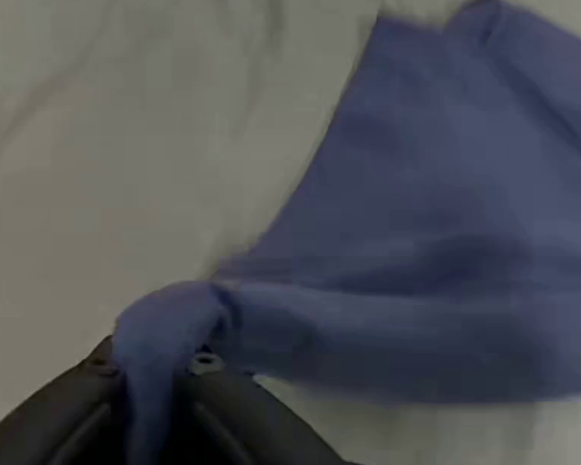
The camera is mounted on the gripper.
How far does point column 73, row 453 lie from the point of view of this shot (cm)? Approximately 6.1 cm.
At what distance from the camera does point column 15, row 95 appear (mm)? Roughly 207 mm.
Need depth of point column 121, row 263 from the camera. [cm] Approximately 18.1 cm.
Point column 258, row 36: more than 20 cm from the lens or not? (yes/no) yes
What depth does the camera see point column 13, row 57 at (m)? About 0.220 m from the camera.
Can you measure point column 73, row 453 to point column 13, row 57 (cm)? About 26.1 cm, straight-line.
